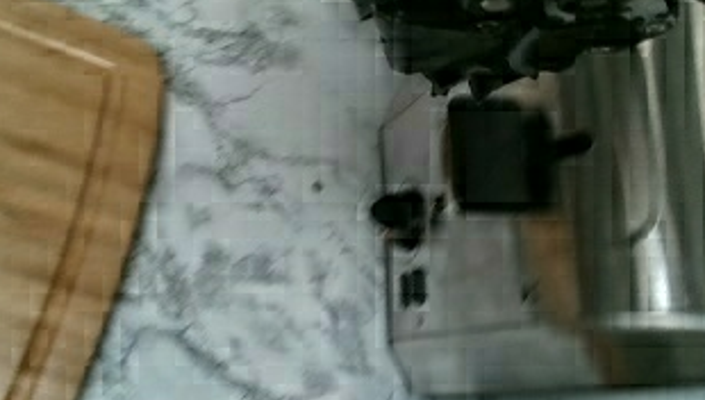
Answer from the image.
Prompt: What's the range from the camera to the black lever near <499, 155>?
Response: About 22 centimeters.

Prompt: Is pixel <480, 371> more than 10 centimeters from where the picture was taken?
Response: Yes.

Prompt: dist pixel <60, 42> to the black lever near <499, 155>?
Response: About 22 centimeters.

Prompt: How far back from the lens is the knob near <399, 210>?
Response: About 31 centimeters.

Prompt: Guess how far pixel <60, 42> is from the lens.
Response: About 33 centimeters.

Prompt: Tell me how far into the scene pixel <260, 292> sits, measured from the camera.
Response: About 35 centimeters.

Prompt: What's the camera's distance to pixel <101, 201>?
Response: About 32 centimeters.

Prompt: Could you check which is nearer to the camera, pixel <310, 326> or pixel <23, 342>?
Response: Pixel <23, 342>.

